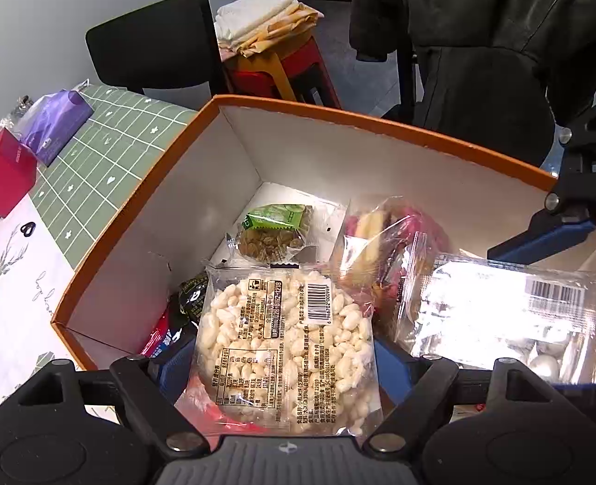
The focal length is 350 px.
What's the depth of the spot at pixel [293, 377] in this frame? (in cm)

About 12.8 centimetres.

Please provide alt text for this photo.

A robotic gripper reaches into an orange-rimmed box containing several packaged snacks.

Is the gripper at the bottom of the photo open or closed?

The gripper is open.

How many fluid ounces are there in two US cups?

16 fluid ounces

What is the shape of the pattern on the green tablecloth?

A grid of squares

